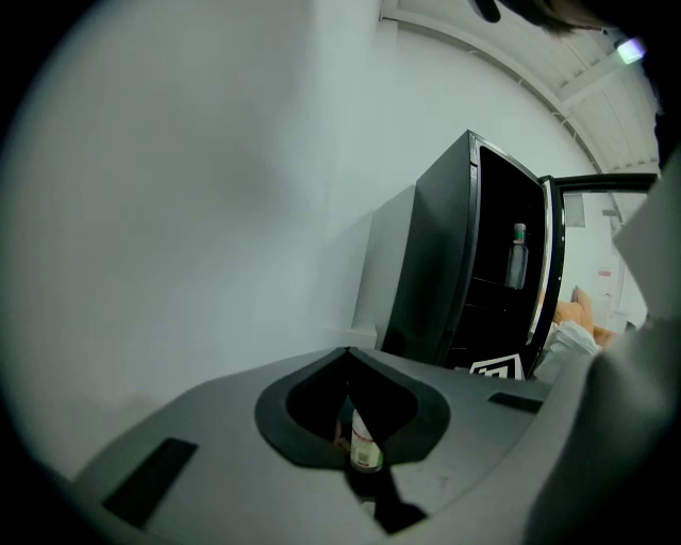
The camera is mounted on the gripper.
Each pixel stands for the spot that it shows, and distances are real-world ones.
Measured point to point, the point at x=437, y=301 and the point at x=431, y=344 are one hundred seven millimetres apart.
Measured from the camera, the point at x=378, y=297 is six hundred seventy-one millimetres away.
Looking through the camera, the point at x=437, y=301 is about three hundred sixty-four millimetres away.
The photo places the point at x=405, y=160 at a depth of six hundred eight millimetres.
